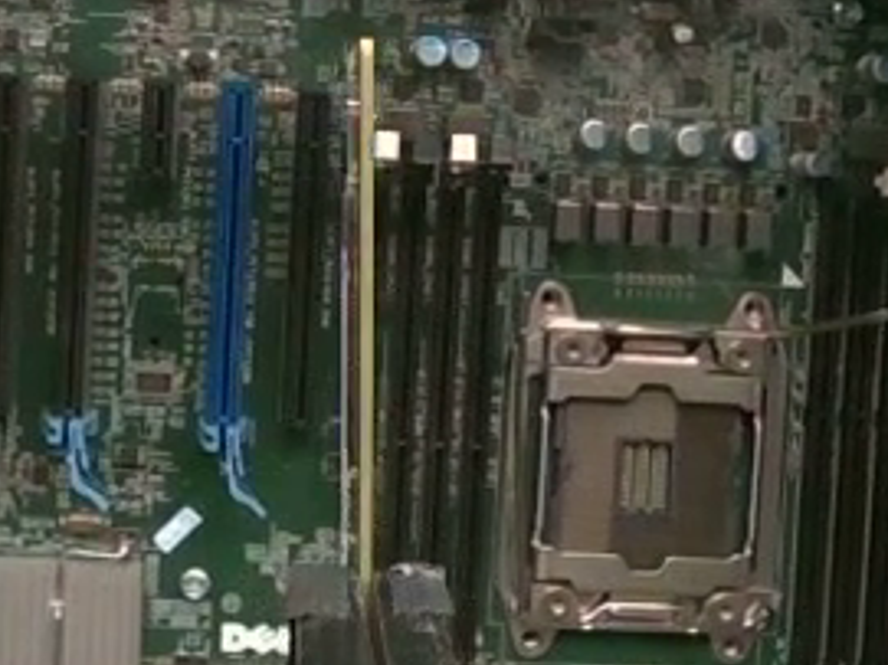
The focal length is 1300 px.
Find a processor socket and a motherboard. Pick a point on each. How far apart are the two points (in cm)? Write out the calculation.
Processor socket: at (643, 456), depth: about 34.9 cm
Motherboard: at (240, 260), depth: about 34.1 cm
Gap in the image plane: about 12.1 cm
Depth gap = 34.9 - 34.1 = 0.8 cm
Total distance = sqrt(gap in the image plane^2 + depth gap^2) = sqrt(12.1^2 + 0.8^2) = 12.1 cm
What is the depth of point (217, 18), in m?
0.35
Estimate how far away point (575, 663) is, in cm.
35.2
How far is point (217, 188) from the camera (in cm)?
34.3
